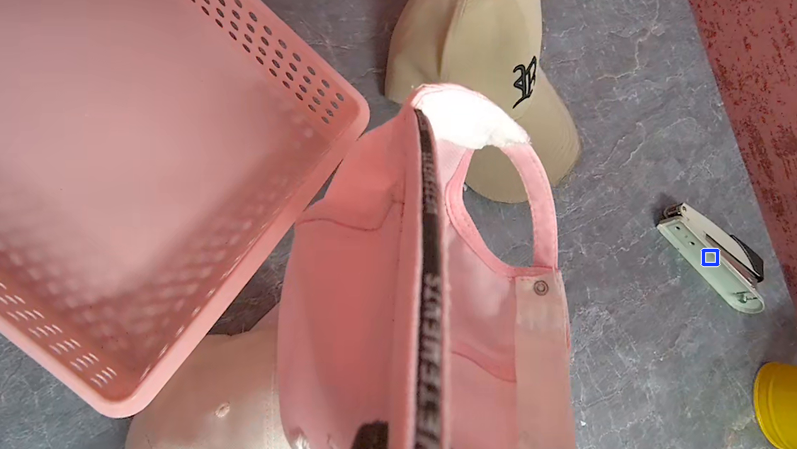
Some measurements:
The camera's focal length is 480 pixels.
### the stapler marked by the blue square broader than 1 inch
Yes

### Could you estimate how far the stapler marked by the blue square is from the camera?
22.3 inches

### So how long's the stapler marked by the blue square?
5.9 inches

